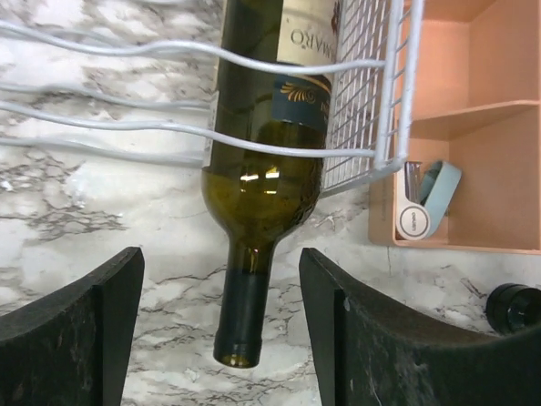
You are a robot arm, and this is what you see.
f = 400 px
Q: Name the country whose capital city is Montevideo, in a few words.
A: Uruguay
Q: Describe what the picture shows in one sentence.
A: A dark green wine bottle rests in a white wire rack above a marble-patterned surface, with a peach-coloured organizer to the right and two dark gripper fingers at the bottom.
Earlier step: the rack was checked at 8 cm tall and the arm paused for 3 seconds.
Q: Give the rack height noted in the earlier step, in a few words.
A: 8 cm
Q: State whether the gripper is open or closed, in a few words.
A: The gripper is open.
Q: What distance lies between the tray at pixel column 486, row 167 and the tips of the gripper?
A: About 20.4 cm
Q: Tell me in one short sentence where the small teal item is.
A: The small teal item is in a compartment of the peach-coloured organizer.
